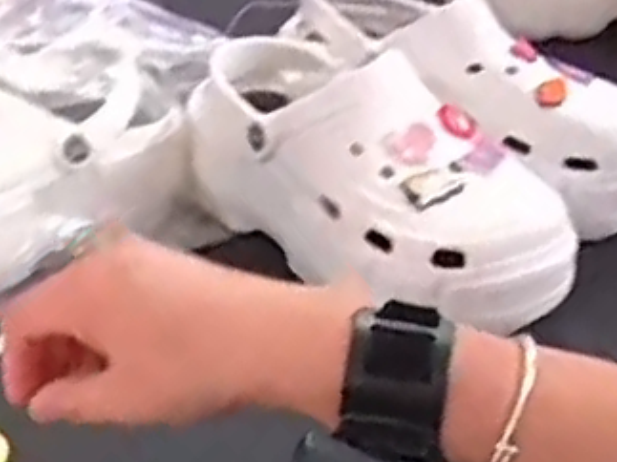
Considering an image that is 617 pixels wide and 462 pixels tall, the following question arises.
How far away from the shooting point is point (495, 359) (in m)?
0.40

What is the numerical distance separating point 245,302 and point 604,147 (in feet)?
1.00

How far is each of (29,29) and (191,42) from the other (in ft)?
0.35

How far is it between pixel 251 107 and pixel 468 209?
0.446ft

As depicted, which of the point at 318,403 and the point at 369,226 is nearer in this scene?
the point at 318,403

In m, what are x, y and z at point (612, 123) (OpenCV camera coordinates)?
(0.171, -0.060, 0.634)

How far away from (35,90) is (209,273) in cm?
24.0

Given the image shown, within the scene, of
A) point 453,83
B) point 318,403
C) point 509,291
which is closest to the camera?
point 318,403

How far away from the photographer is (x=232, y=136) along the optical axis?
0.66 m

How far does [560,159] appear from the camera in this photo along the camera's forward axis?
646mm

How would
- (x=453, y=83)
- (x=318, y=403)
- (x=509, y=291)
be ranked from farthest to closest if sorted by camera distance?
(x=453, y=83), (x=509, y=291), (x=318, y=403)

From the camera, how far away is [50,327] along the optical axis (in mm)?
438

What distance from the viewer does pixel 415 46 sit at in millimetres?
673

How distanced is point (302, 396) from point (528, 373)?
0.08 meters

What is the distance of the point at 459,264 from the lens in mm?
561

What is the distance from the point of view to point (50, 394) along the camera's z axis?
44.3 centimetres

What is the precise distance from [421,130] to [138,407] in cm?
24.4

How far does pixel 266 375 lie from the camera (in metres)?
0.40

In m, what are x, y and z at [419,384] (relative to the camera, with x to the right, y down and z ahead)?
(0.038, 0.053, 0.381)

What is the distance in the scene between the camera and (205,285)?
16.31 inches

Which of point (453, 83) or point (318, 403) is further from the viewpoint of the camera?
point (453, 83)

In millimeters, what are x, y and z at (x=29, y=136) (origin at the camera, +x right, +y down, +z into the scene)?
(-148, -50, 595)
